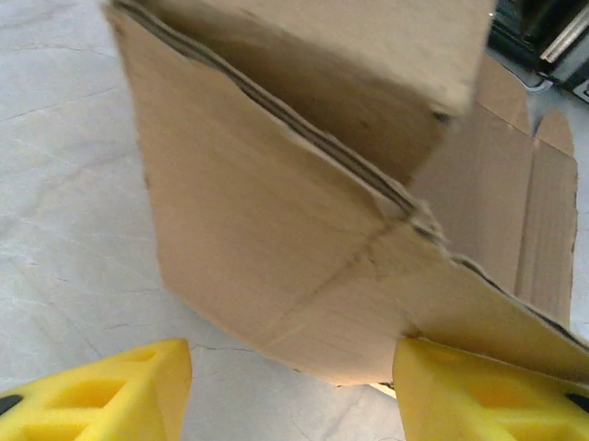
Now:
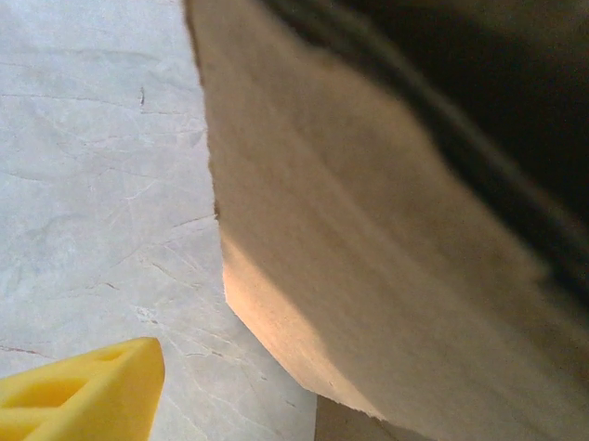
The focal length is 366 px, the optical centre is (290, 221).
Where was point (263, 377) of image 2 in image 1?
[32, 263]
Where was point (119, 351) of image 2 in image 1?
on the gripper
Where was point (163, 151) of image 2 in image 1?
out of view
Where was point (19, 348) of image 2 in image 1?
out of view
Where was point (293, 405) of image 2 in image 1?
[64, 280]
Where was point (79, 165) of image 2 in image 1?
out of view
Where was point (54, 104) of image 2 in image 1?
out of view
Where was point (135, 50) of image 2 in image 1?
out of view
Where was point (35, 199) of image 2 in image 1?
out of view
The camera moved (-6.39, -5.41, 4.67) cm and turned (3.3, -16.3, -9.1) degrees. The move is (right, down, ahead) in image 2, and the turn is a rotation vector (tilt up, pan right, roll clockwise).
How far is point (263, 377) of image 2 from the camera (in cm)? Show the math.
In image 1: (32, 263)
Lens distortion: small
With the camera's turn undone = (32, 263) rotated by (-3.3, 16.3, 9.1) degrees = (159, 249)
Parallax in y = 249 − 377 = -128 px
Pixels from centre = 249 − 221 = 28 px
Depth = (focal length × move down − pixels from centre × move ahead) / parallax = (366 × (-5.41) − 28 × 4.67) / (-128) = (-1980.06 − 130.76) / (-128) = -2110.82 / (-128) = 16.5 cm
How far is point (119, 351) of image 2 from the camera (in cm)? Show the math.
In image 1: it moves with the camera, so can't triangulate
Depth ≈ 8.2 cm
